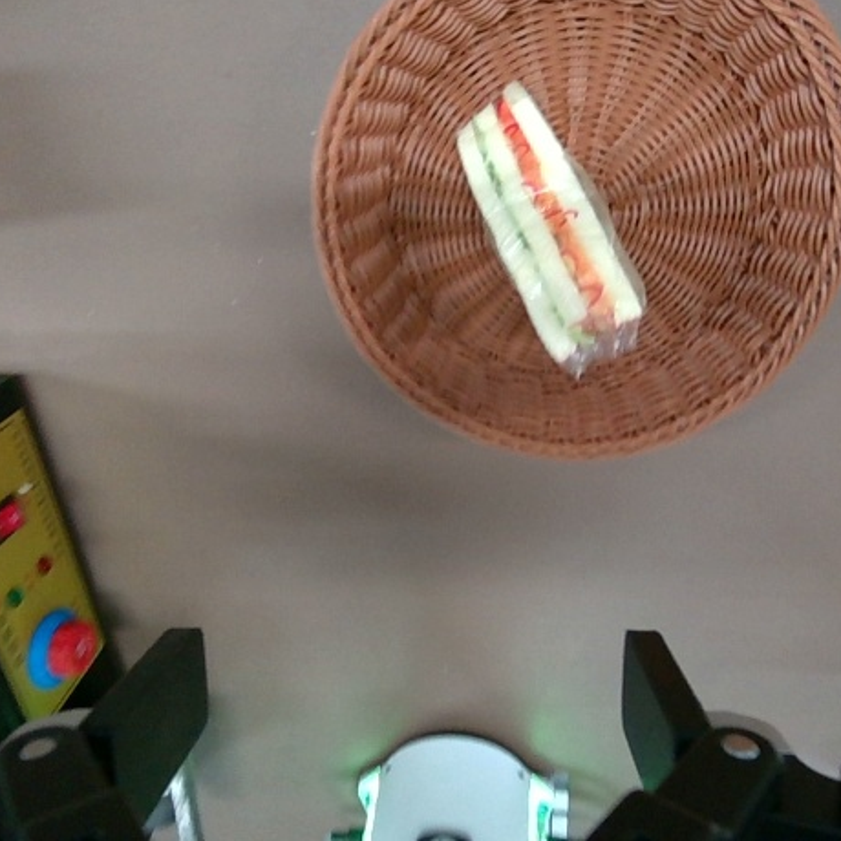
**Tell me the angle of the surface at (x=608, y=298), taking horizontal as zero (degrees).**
31

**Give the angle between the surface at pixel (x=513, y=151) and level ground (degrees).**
43

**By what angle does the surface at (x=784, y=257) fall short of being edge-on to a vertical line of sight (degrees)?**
29

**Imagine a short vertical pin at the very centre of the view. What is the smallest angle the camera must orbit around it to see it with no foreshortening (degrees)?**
61

